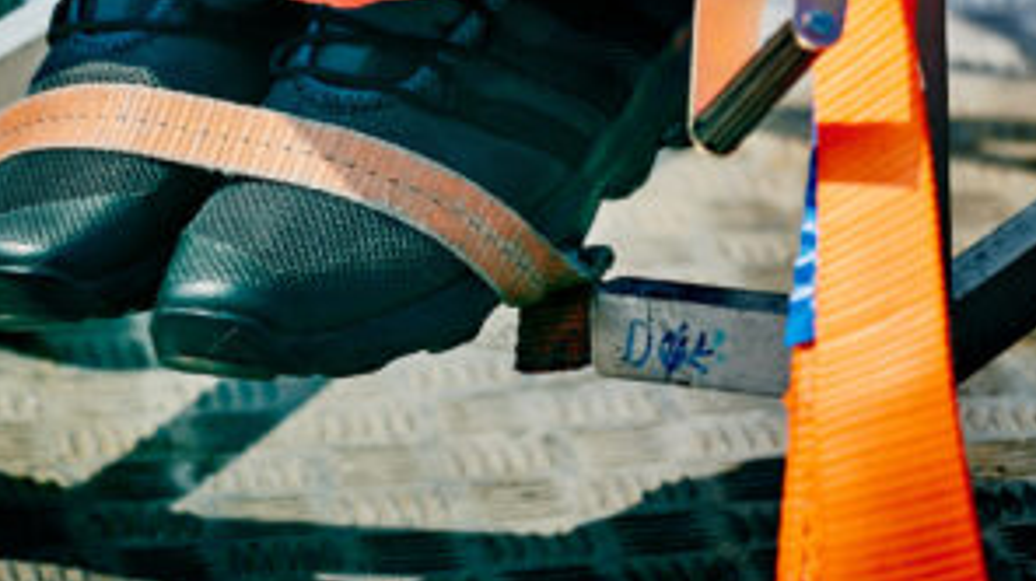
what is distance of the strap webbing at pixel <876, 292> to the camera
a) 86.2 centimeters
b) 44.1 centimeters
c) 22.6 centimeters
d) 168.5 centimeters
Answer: a)
